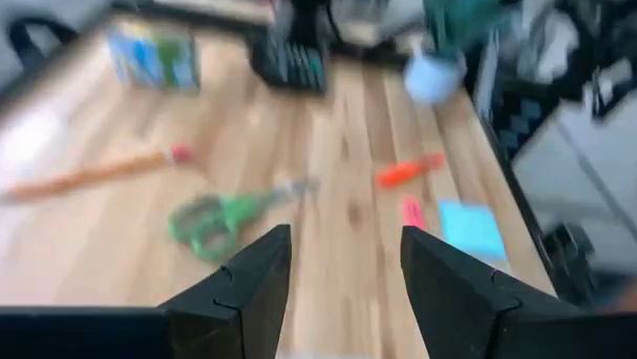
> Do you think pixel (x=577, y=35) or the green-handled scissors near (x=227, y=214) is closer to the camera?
The green-handled scissors near (x=227, y=214)
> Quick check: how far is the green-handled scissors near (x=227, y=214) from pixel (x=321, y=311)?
0.150 metres
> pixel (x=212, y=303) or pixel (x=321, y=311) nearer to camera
Pixel (x=212, y=303)
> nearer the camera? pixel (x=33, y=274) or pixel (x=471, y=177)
Pixel (x=33, y=274)
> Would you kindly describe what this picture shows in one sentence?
A blurry view past two black gripper fingers shows a wooden table with green-handled scissors, an orange object, a light blue square and a few other items on it.
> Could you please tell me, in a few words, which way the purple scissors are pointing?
The scissors are green, pointing right.
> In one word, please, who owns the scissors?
Unknown
